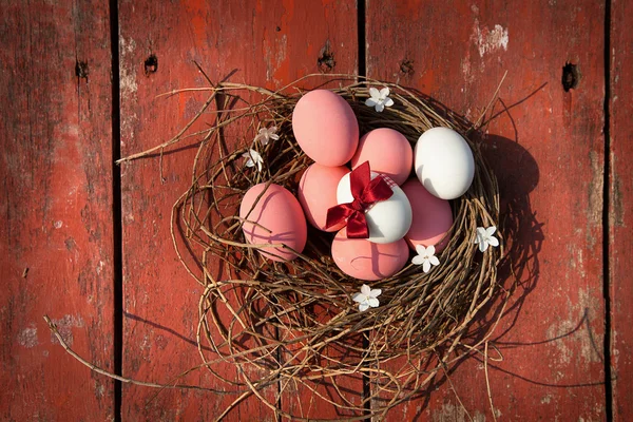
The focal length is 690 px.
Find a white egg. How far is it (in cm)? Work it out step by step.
Location: (444, 162)
Endpoints: (433, 128), (456, 197)
Apparent span = √((456 − 433)² + (197 − 128)²) = 73 px
Real span ≈ 5.1 cm
Depth = focal length × real span / apparent span = 690 × 5.1 / 73 = 48.2 cm
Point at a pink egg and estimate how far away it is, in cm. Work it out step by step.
Location: (368, 256)
Endpoints: (332, 252), (406, 262)
Apparent span = √((406 − 332)² + (262 − 252)²) = 75 px
Real span ≈ 5.1 cm
Depth = focal length × real span / apparent span = 690 × 5.1 / 75 = 46.9 cm
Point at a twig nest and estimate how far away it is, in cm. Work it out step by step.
Location: (336, 269)
Endpoints: (241, 85), (424, 383)
Apparent span = √((424 − 241)² + (383 − 85)²) = 350 px
Real span ≈ 25.5 cm
Depth = focal length × real span / apparent span = 690 × 25.5 / 350 = 50.3 cm
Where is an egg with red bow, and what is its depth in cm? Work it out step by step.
Location: (375, 212)
Endpoints: (341, 178), (404, 234)
Apparent span = √((404 − 341)² + (234 − 178)²) = 84 px
Real span ≈ 5.6 cm
Depth = focal length × real span / apparent span = 690 × 5.6 / 84 = 46.0 cm
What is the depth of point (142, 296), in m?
0.530
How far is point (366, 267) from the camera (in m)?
0.475
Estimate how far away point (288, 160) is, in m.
0.518
